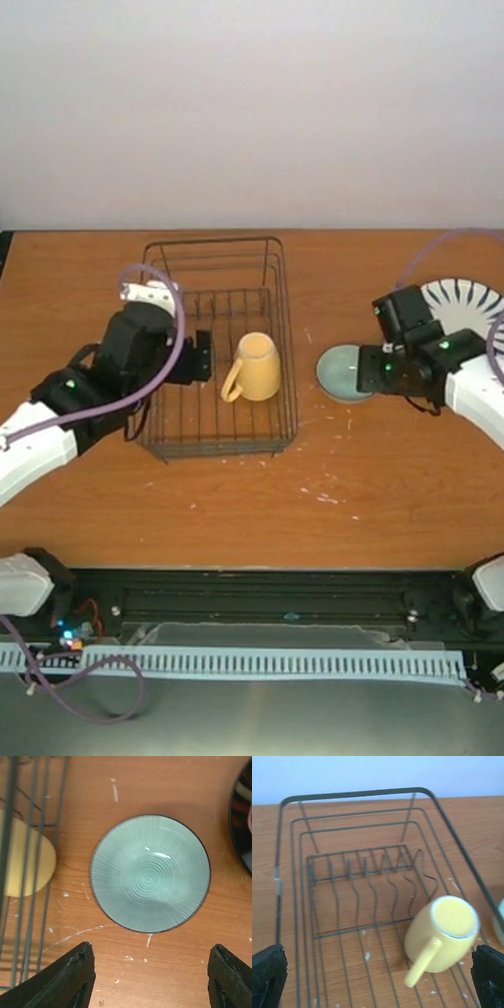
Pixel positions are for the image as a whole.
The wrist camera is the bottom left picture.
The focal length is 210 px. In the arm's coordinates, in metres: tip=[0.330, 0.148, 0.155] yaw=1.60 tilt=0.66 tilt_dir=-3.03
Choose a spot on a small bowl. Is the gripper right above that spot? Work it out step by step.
Small bowl: at (150, 873)
Spot straight below the gripper: (159, 934)
Gap right in the image ≈ -0.011 m
Gap up in the image ≈ 0.064 m
Image right, in the arm's axes = (cos(yaw), sin(yaw)) = (cos(1.60), sin(1.60)) = (-0.029, 1.000)
Image up, in the arm's axes = (-sin(yaw), cos(yaw)) = (-1.000, -0.029)
Move = gap right × image right + gap up × image up = -0.011 × (-0.029, 1.000) + 0.064 × (-1.000, -0.029) = (-0.064, -0.013) m
New position = tip + move = (0.330, 0.148) + (-0.064, -0.013) = (0.266, 0.135) m
Distance to move = √((-0.064)² + (-0.013)²) = 0.065 m
Lined up (within 0.02 m)? 0.065 ≥ 0.02, so no
